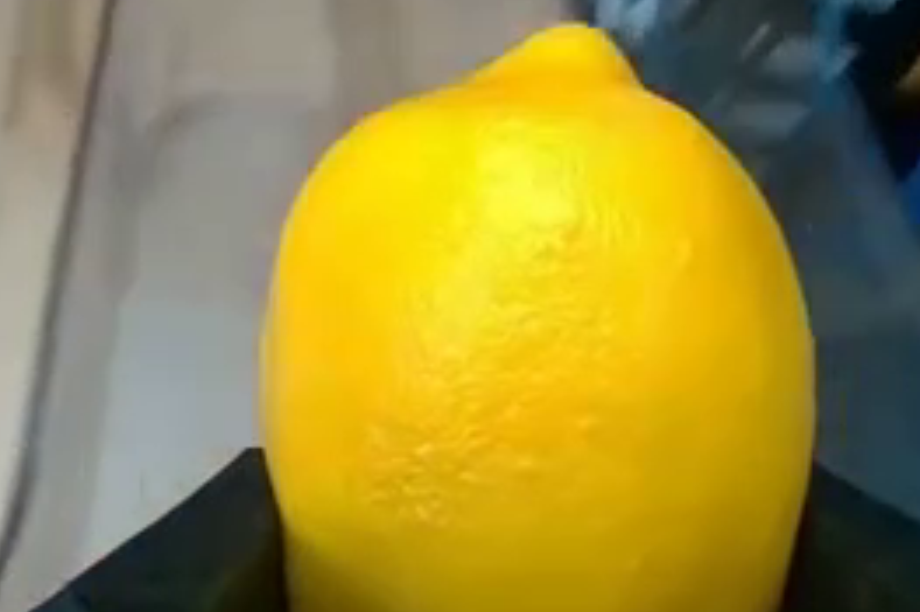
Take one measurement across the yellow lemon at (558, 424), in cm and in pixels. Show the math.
Real size ~ 4.4 cm
Edge pixels: (270, 470), (813, 384)
Apparent size = sqrt((813 - 270)**2 + (470 - 384)**2) = 550 px
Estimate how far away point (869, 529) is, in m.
0.088
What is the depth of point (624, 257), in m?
0.083
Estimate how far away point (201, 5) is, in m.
0.355
